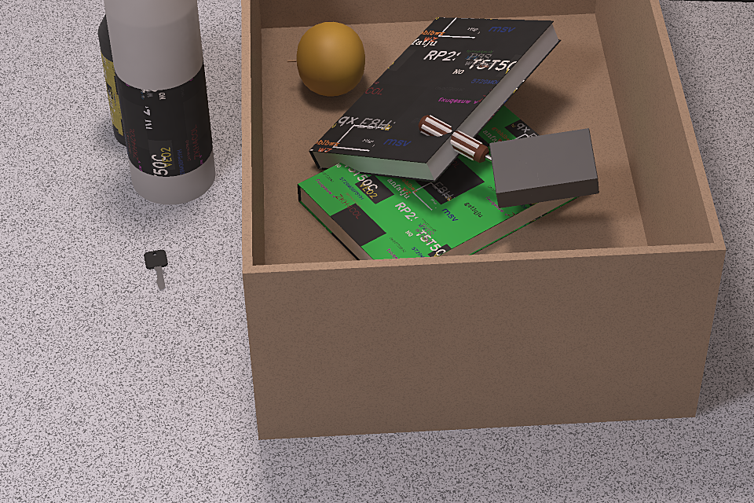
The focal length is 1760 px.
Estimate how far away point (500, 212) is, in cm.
176.3
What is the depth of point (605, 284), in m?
1.479
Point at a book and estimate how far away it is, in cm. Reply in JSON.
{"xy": [441, 86], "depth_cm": 182.9}
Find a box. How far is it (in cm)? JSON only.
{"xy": [543, 168], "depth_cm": 170.6}
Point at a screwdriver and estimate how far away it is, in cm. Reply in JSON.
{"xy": [457, 139], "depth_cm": 174.8}
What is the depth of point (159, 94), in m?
1.711
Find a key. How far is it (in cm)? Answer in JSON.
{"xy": [157, 265], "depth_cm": 175.4}
